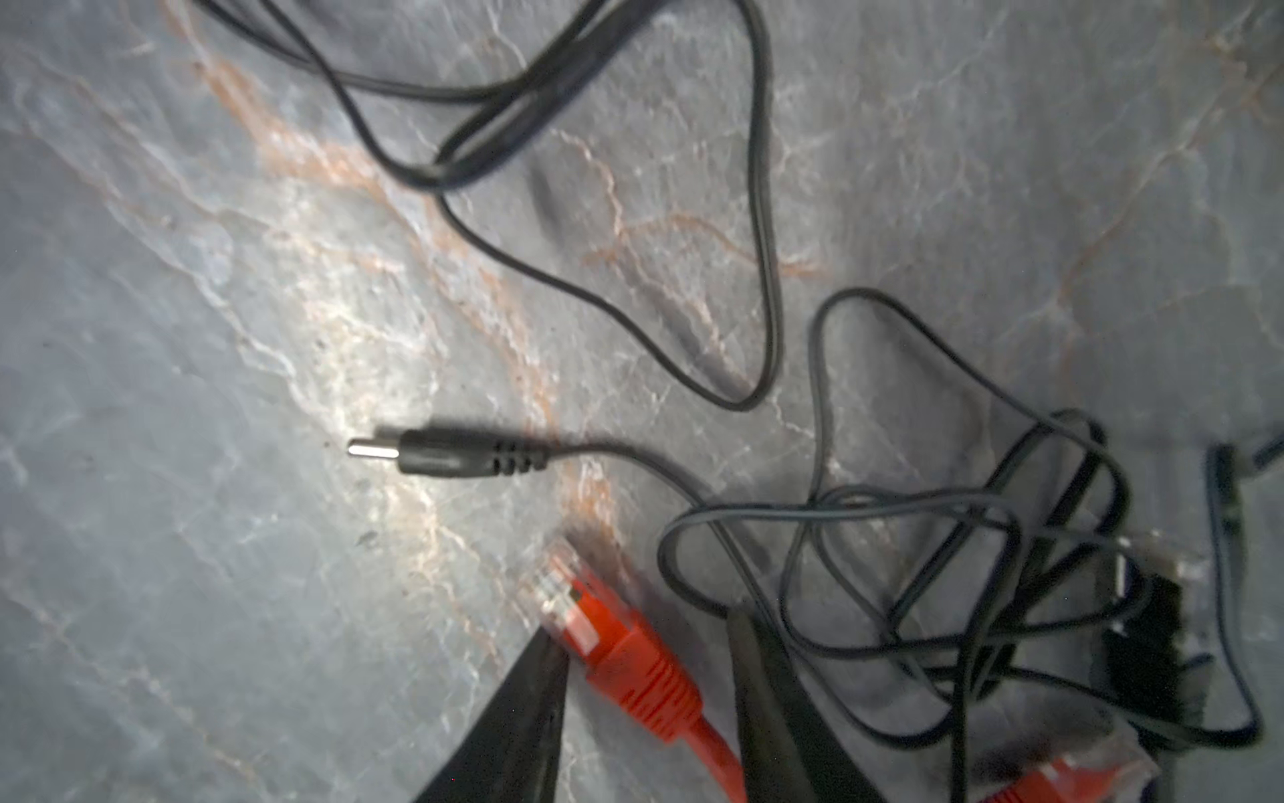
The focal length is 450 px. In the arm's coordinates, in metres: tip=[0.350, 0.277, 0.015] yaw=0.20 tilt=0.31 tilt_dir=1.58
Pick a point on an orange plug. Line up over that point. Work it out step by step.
Orange plug: at (604, 631)
Spot straight below the gripper: (643, 643)
Error right in the picture ≈ -0.008 m
Error up in the picture ≈ 0.009 m
Picture right, in the arm's axes = (cos(yaw), sin(yaw)) = (cos(0.20), sin(0.20)) = (0.980, 0.199)
Picture up, in the arm's axes = (-sin(yaw), cos(yaw)) = (-0.199, 0.980)
Move = error right × picture right + error up × picture up = -0.008 × (0.980, 0.199) + 0.009 × (-0.199, 0.980) = (-0.010, 0.007) m
Target = tip + move = (0.350, 0.277) + (-0.010, 0.007) = (0.340, 0.284) m
Distance to move = √((-0.010)² + 0.007²) = 0.012 m
Lined up before the move (within 0.02 m)? 0.012 < 0.02, so yes
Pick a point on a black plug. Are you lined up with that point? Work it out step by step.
Black plug: at (435, 453)
Spot straight below the gripper: (643, 643)
Error right in the picture ≈ -0.040 m
Error up in the picture ≈ 0.041 m
Picture right, in the arm's axes = (cos(yaw), sin(yaw)) = (cos(0.20), sin(0.20)) = (0.980, 0.199)
Picture up, in the arm's axes = (-sin(yaw), cos(yaw)) = (-0.199, 0.980)
Move = error right × picture right + error up × picture up = -0.040 × (0.980, 0.199) + 0.041 × (-0.199, 0.980) = (-0.047, 0.032) m
Target = tip + move = (0.350, 0.277) + (-0.047, 0.032) = (0.303, 0.309) m
Distance to move = √((-0.047)² + 0.032²) = 0.057 m
Lined up (within 0.02 m)? 0.057 ≥ 0.02, so no
